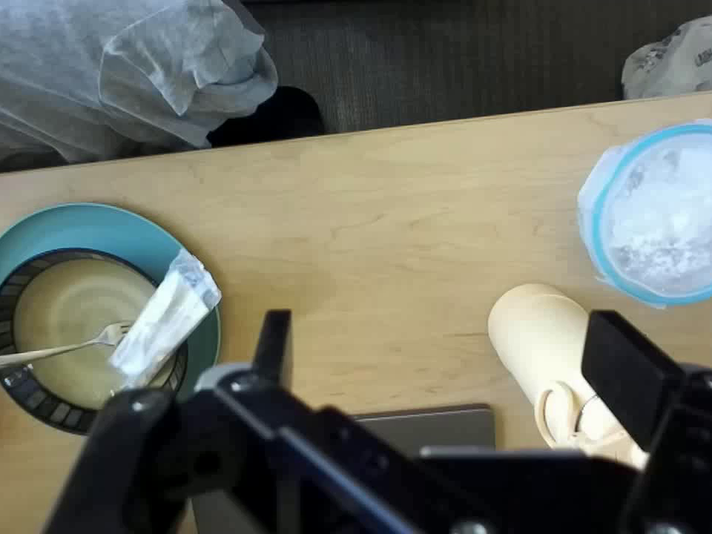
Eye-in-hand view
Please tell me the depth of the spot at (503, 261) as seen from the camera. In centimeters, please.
The camera is 59.1cm from the spot at (503, 261).
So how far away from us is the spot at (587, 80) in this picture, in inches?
Estimated at 52.0in.
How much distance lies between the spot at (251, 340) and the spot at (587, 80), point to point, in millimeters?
It's about 1112mm.
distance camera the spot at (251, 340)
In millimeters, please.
That's 604mm.
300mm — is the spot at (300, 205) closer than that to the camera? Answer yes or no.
no
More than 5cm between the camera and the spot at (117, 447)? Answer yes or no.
yes
